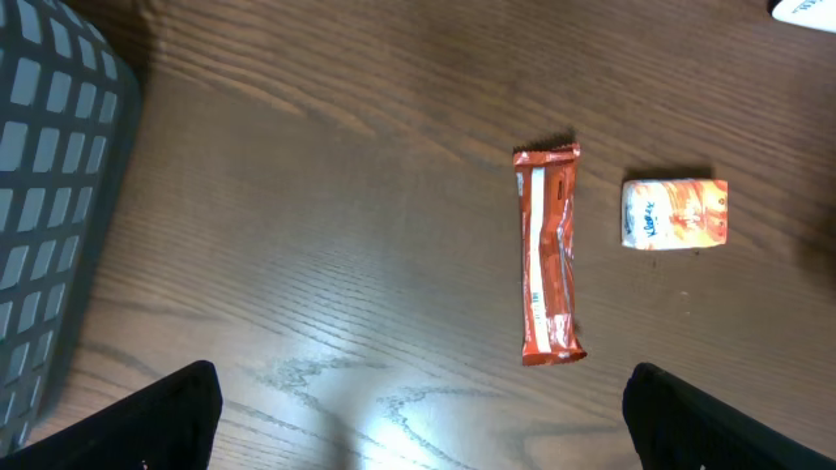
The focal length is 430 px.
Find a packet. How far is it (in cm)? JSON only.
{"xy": [674, 209], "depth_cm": 32.8}
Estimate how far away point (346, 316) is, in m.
0.360
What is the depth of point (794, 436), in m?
0.380
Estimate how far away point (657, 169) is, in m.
0.356
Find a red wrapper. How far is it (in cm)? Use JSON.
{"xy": [546, 169], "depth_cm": 34.2}
